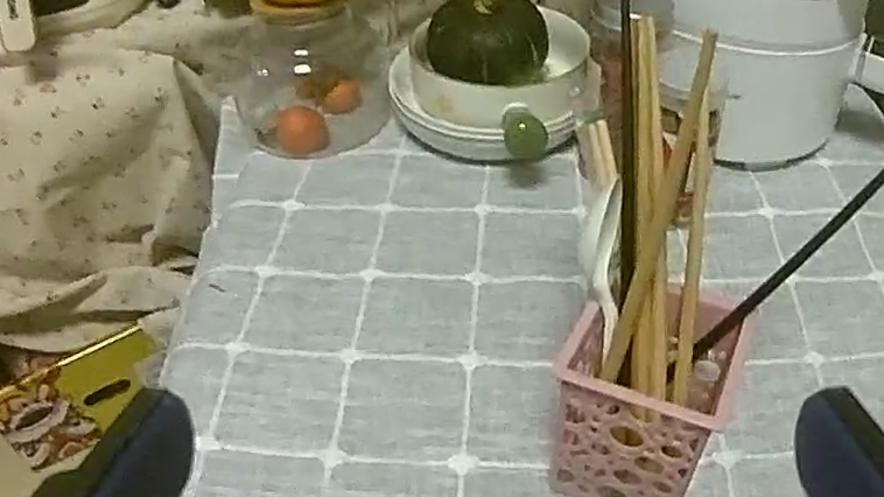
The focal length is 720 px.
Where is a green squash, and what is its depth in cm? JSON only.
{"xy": [486, 37], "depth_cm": 54.0}
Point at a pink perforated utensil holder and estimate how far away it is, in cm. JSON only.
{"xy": [629, 453], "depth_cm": 30.1}
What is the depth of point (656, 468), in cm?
30.0
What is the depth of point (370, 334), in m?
0.427
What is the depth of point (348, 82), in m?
0.567
